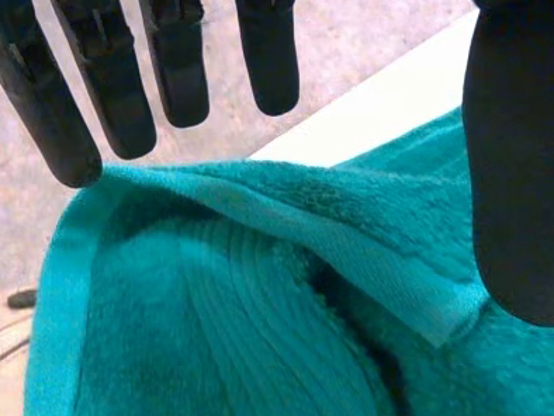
### I'd like the distance from the camera to the spot at pixel 208,52. Use centimeters. A rough figure will do.
69 cm

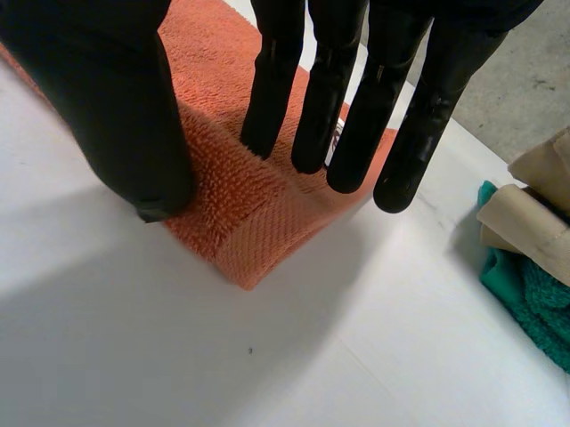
### I'd like the distance from the camera to the bench located at 267,356. Use centimeters. A rough figure will do.
11 cm

